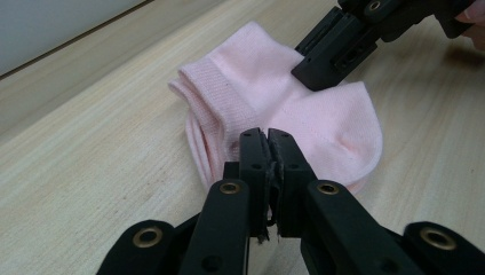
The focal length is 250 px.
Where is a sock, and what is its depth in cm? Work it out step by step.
Pixel: (269, 91)
Endpoints: (187, 104), (372, 109)
Span in the image = sqrt((372 - 187)^2 + (109 - 104)^2) = 185 px
Actual span ≈ 8.2 cm
Depth = focal length * actual span / span in the image = 250 * 8.2 / 185 = 11.1 cm
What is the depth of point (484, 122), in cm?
14.9
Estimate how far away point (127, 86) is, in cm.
14.7
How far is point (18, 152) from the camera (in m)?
0.120
